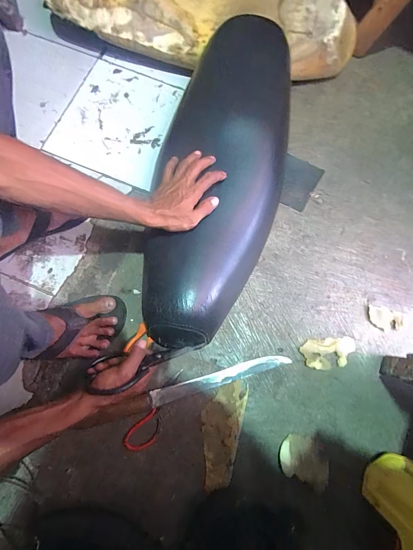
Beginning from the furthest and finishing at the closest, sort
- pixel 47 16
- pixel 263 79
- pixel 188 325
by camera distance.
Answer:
pixel 47 16
pixel 263 79
pixel 188 325

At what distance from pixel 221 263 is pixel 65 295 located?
0.345 m

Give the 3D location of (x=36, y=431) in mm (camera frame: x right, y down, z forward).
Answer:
(-229, 210, 372)

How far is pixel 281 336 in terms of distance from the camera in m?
0.586

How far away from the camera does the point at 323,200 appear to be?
2.127 ft

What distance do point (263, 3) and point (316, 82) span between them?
21.8cm

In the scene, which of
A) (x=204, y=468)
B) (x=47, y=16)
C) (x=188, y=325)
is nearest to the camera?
(x=188, y=325)

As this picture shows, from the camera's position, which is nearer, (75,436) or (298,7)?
(75,436)

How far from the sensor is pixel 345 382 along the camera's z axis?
0.563 meters

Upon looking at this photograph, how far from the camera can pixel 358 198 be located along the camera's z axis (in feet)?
2.135

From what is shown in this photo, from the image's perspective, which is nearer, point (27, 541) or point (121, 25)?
point (27, 541)

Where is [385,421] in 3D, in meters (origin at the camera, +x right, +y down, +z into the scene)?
(0.356, 0.292, 0.552)

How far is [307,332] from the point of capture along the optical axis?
0.587 m

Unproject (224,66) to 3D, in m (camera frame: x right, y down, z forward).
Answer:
(0.038, -0.441, 0.586)

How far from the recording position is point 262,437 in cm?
54.1

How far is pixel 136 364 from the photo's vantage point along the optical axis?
0.441m

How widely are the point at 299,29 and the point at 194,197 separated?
0.489m

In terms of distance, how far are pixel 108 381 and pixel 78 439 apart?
21.4 cm

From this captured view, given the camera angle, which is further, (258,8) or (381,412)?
(258,8)

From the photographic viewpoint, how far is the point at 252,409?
0.548 metres

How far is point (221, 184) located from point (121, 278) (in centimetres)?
29.2

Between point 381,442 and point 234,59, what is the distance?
2.723 feet

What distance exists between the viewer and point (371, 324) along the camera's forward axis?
1.933 ft
